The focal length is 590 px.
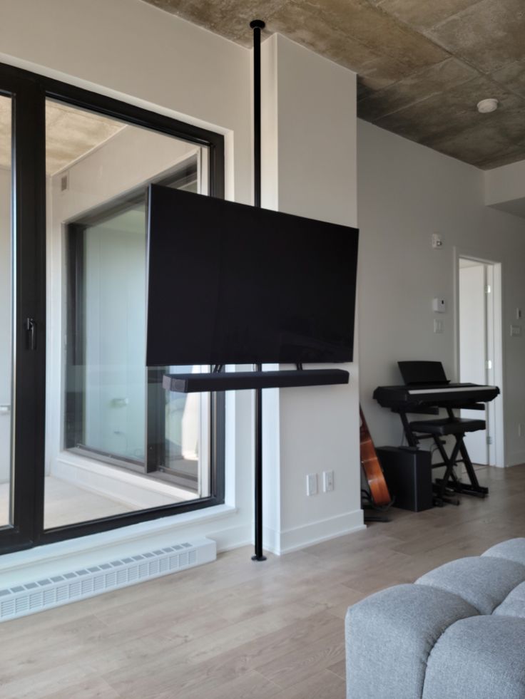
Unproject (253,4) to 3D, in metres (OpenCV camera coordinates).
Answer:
(-0.05, -1.81, 3.07)

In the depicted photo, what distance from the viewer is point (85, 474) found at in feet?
9.95

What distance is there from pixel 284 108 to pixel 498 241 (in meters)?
3.49

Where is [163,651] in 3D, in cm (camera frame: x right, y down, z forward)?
(-37, 113, 219)

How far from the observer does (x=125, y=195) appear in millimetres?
3184

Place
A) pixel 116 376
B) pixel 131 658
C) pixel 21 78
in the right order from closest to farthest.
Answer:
pixel 131 658 < pixel 21 78 < pixel 116 376

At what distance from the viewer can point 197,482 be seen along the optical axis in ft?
11.2

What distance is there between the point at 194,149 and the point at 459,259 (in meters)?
3.01

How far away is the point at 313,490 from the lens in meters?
3.50

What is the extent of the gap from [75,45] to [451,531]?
3471mm

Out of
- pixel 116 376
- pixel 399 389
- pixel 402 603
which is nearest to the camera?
pixel 402 603

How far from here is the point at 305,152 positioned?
353cm

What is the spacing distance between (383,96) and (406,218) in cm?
106

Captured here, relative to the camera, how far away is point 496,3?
308cm

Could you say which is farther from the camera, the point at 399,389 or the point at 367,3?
the point at 399,389

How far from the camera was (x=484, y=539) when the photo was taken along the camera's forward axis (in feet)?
11.8

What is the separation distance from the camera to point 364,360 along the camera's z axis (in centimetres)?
450

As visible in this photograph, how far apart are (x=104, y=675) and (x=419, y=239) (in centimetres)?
411

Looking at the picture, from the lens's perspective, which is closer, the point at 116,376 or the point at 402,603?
the point at 402,603

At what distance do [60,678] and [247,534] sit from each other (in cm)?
155

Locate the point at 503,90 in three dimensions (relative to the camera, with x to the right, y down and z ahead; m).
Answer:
(1.70, -1.83, 4.15)

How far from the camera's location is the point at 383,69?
12.5 ft
